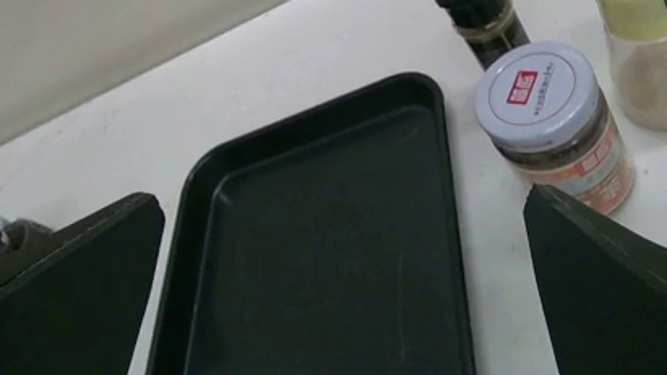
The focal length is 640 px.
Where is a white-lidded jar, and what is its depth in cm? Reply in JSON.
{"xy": [542, 107], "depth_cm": 30.8}
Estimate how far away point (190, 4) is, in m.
0.725
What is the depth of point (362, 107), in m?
0.499
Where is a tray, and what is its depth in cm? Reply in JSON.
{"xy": [312, 370], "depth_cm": 40.2}
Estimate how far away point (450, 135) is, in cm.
45.5
